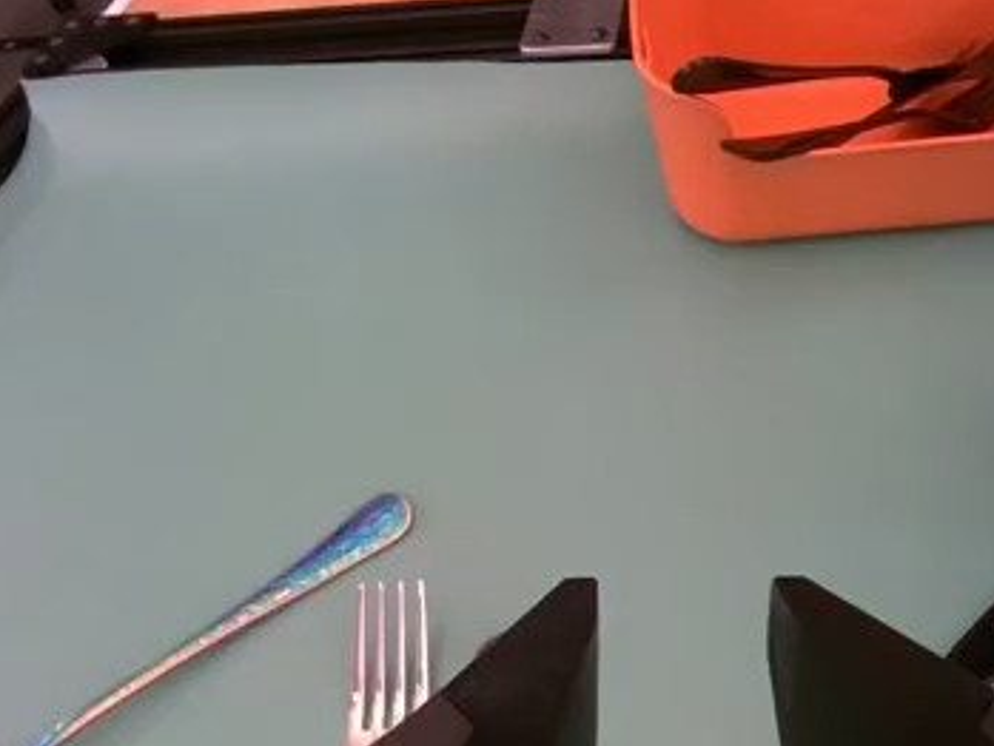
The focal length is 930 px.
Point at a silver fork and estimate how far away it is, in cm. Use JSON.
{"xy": [388, 696], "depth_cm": 27.8}
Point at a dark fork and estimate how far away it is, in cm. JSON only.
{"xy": [989, 101], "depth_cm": 41.9}
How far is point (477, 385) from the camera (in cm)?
35.7
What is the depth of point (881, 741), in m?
0.07
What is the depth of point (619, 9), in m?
0.48
